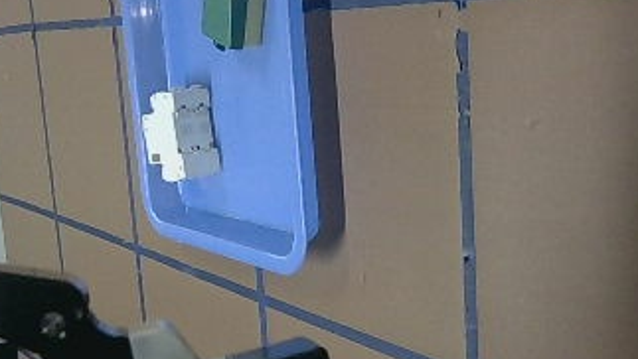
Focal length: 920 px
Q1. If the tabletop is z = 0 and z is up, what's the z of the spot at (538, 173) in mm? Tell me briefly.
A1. Its height is 0 mm.

